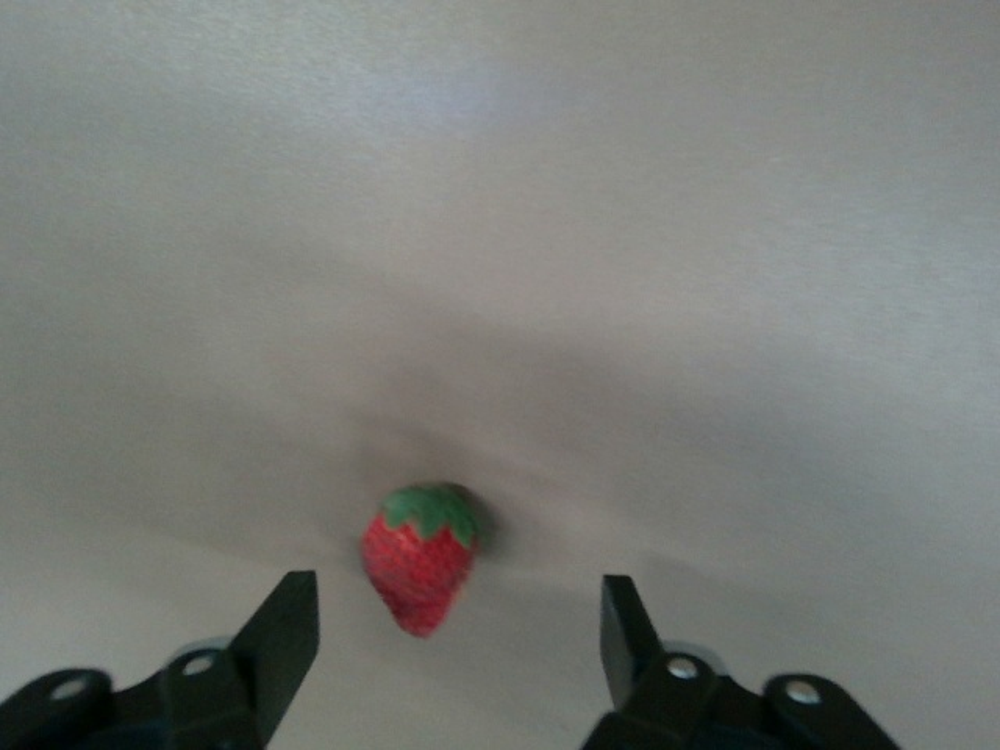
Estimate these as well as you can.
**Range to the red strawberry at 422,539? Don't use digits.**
One hundred fifty-six millimetres

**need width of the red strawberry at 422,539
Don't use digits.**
Twenty-nine millimetres

